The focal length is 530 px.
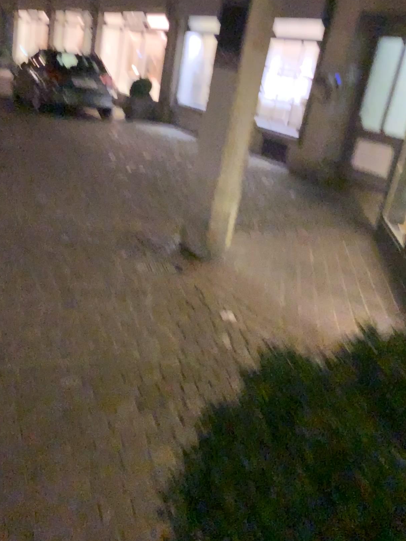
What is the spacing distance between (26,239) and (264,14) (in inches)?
88.7

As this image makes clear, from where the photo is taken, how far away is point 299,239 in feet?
16.0

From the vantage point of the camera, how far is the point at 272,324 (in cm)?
310

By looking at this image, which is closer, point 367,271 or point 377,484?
point 377,484

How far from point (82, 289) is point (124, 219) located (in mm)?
1583

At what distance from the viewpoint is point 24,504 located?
5.42ft

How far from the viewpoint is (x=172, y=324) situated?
2.93 m

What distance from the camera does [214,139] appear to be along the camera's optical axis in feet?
12.3

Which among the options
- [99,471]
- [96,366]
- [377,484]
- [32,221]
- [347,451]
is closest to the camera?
[377,484]

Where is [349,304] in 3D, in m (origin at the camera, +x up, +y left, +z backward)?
(-0.22, -0.97, -3.57)

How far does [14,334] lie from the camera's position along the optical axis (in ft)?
8.46

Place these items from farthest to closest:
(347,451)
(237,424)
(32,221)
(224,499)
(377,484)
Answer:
(32,221)
(237,424)
(224,499)
(347,451)
(377,484)

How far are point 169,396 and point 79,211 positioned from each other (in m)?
2.75

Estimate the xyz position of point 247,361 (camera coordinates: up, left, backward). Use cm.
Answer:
(-45, -22, -265)

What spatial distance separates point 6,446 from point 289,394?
4.44 ft

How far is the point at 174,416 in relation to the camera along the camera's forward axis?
2.17 meters

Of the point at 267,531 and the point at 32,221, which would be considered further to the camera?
the point at 32,221

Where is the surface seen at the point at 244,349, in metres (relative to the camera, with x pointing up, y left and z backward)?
(-0.41, -0.22, -2.80)

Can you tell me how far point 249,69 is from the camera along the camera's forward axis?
3532 millimetres

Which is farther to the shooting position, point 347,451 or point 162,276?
point 162,276

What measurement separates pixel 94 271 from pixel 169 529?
7.26 ft

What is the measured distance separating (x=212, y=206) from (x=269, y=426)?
3.11 metres

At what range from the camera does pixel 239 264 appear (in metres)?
3.99
